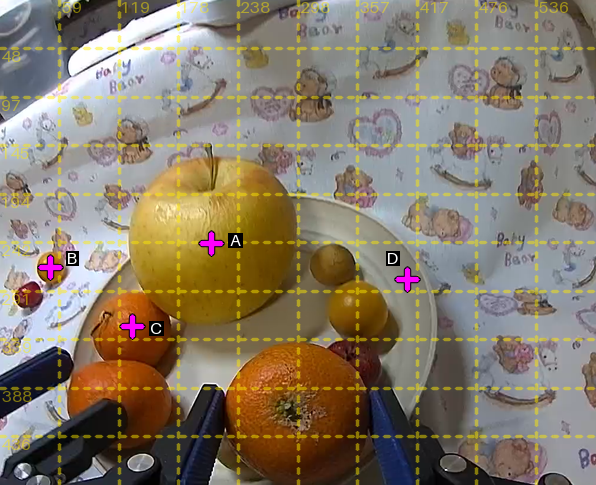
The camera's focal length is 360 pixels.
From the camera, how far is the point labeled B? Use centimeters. Roughly 26.2 cm
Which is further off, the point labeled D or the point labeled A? The point labeled D
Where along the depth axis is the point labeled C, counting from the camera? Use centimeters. Roughly 16.6 cm
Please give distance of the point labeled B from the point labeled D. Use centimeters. Roughly 28.2 cm
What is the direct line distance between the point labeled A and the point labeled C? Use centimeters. Roughly 6.4 cm
